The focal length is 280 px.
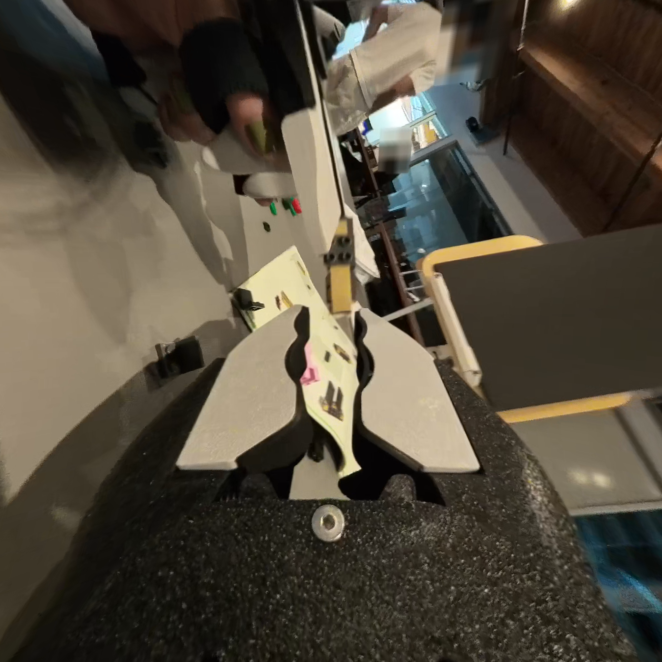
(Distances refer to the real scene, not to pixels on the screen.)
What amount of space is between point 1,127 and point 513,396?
53.5 cm

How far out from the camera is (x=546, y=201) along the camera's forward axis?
4.037 metres

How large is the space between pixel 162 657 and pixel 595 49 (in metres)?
5.261

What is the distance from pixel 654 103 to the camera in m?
2.641

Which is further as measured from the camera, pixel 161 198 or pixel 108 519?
pixel 161 198

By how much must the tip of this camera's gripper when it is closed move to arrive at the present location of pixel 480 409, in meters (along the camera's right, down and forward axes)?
(0.041, 0.031, -0.067)

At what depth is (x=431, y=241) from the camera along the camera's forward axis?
15.822ft

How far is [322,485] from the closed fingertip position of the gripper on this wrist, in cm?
16.3

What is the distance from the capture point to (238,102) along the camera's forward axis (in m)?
0.111

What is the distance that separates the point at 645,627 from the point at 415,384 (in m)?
5.036

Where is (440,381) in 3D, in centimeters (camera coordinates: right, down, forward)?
(3.4, 1.6, 8.5)

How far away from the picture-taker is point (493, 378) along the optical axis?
434mm

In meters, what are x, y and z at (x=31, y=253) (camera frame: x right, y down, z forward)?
(-0.103, -0.027, 0.096)

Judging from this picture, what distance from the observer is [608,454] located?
2814 mm

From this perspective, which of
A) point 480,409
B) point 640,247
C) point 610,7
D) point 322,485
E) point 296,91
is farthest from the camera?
point 610,7

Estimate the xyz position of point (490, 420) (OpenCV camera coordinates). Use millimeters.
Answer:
(42, 24, 73)

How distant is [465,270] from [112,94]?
532 millimetres

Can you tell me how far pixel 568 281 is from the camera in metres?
0.492

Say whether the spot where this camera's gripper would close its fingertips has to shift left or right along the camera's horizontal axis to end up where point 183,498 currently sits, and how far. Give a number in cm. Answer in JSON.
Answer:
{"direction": "left", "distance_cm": 3.0}

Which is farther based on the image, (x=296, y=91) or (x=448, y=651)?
(x=296, y=91)

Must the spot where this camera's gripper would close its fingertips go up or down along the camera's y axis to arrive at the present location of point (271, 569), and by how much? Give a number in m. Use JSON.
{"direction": "down", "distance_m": 0.047}

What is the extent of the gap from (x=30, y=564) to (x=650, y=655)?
599.5cm

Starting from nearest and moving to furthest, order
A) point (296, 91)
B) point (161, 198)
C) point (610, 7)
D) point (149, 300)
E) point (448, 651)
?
1. point (448, 651)
2. point (296, 91)
3. point (149, 300)
4. point (161, 198)
5. point (610, 7)

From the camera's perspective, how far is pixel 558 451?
297.9 cm

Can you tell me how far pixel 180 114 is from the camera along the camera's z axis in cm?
14.2

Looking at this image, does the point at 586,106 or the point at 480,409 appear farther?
the point at 586,106
